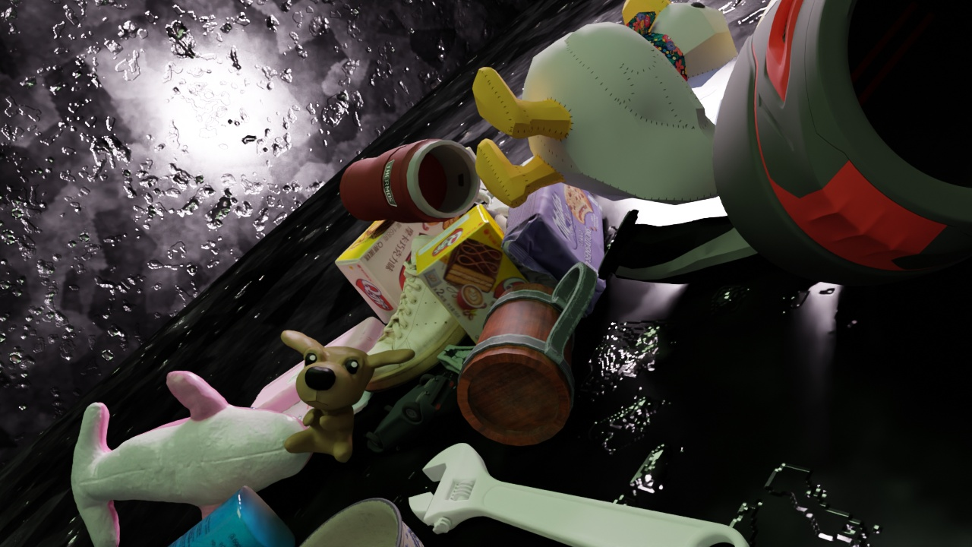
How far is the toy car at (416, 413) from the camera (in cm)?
61.0
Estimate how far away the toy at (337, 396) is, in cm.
65.4
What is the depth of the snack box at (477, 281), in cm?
66.3
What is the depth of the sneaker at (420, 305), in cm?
73.4
